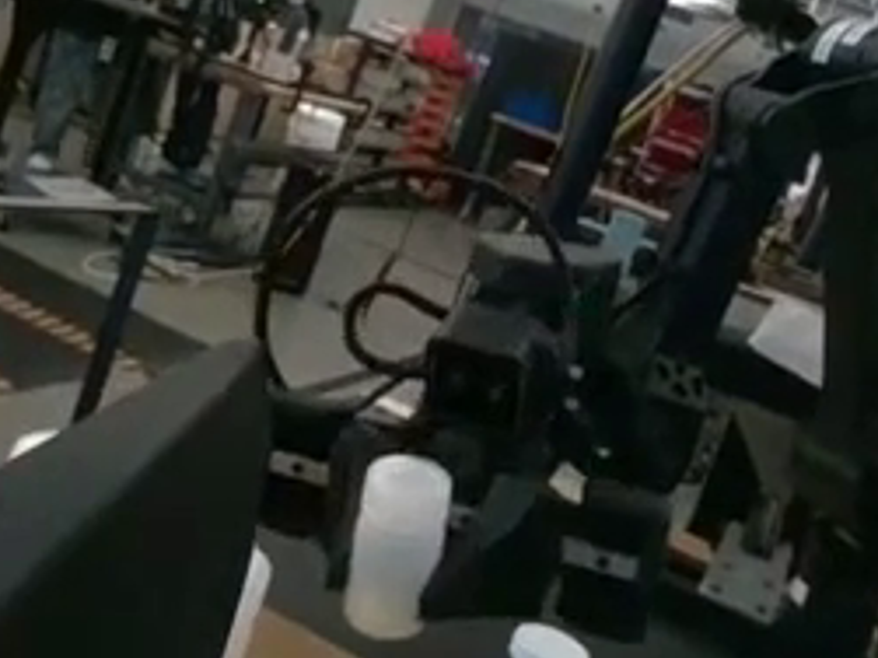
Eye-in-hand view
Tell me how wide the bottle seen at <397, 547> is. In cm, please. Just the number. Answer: 2.9
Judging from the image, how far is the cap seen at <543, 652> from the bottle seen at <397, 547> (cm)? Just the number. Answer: 6.0
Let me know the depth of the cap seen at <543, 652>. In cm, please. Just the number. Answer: 37.6
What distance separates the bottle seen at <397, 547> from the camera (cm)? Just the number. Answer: 37.9
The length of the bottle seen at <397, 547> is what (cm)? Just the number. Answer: 6.1
